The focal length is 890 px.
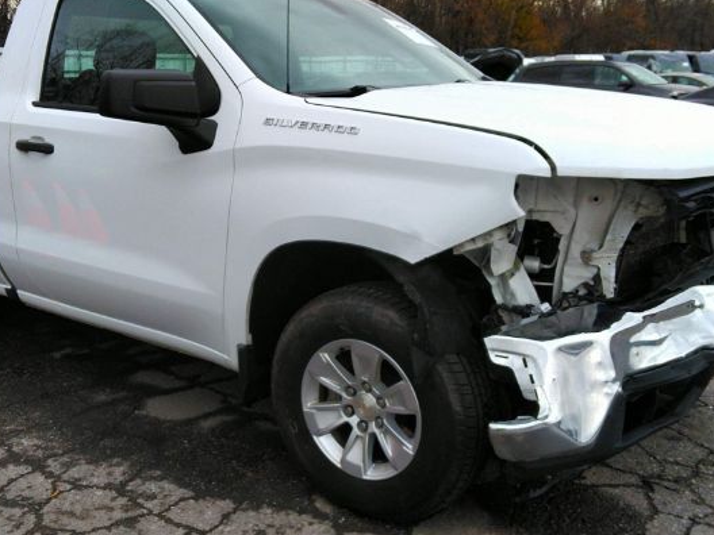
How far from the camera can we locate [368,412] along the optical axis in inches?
121

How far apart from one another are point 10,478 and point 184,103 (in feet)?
5.45

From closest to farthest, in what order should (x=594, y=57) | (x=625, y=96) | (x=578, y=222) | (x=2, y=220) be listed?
(x=578, y=222) → (x=625, y=96) → (x=2, y=220) → (x=594, y=57)

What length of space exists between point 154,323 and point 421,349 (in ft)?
4.49

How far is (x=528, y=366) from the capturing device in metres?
2.65

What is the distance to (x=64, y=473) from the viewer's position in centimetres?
354

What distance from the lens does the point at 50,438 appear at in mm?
3875

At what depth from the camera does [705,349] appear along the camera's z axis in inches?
118

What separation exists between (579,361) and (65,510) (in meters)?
1.95

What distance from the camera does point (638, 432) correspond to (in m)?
2.95

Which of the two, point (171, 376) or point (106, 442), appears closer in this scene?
point (106, 442)

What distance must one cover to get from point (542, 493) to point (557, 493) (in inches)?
14.9

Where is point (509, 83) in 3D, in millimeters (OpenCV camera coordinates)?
(691, -842, 4152)

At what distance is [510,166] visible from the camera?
2.62 m

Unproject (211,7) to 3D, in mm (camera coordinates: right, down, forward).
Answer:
(-595, -1063, 3636)

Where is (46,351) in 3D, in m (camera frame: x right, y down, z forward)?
(-1.80, 0.49, 5.03)

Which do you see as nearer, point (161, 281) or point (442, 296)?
point (442, 296)

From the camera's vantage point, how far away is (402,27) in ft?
14.7

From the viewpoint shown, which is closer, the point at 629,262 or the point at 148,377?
the point at 629,262

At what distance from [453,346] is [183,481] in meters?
1.33

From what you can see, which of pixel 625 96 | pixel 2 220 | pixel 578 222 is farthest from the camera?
pixel 2 220

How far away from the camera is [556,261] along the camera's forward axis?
2.94 metres

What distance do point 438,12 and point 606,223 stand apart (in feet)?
117
